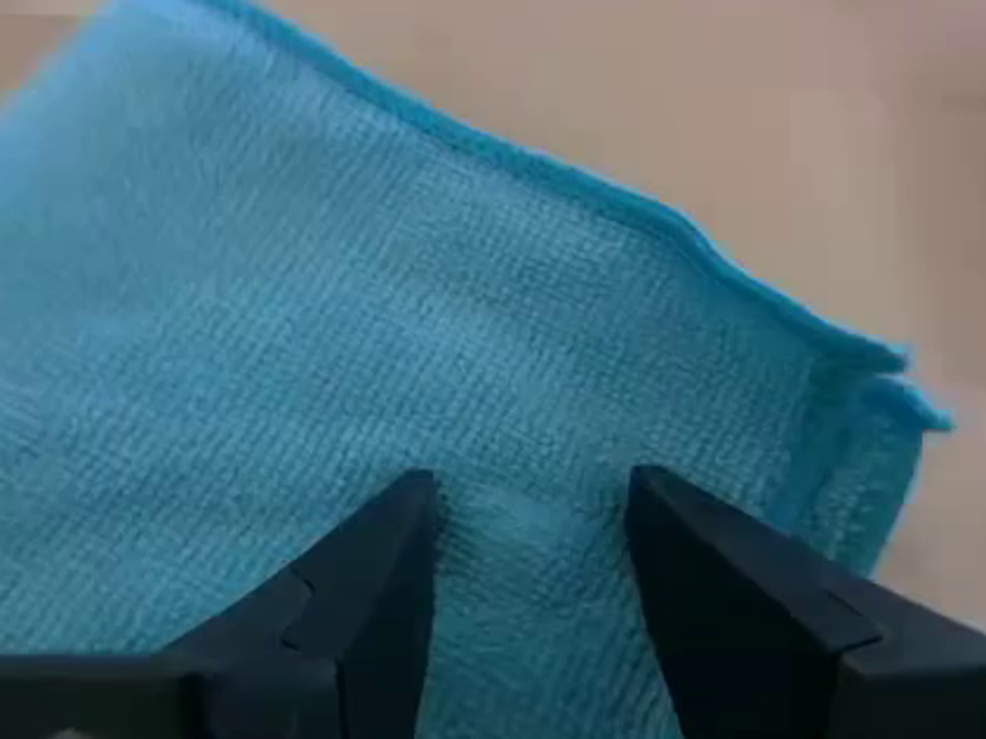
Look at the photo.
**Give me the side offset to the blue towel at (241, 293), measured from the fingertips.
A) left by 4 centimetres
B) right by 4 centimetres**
A

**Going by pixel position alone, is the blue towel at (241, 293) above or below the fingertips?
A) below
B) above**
B

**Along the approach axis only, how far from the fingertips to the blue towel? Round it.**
2 centimetres

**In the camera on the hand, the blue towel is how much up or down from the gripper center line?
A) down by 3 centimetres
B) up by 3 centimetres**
B

